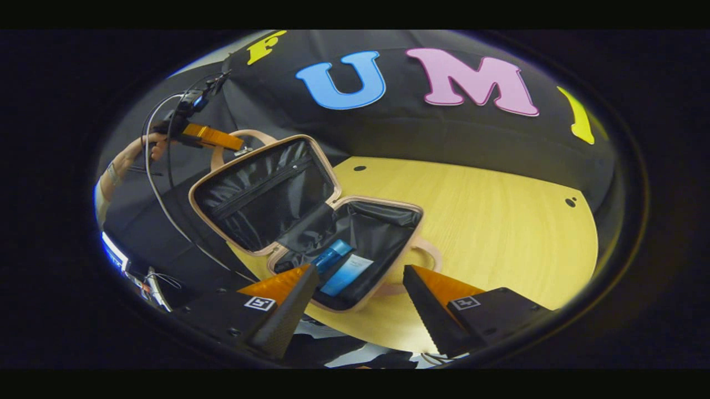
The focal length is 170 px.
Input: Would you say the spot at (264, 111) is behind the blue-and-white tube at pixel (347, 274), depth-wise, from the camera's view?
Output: yes
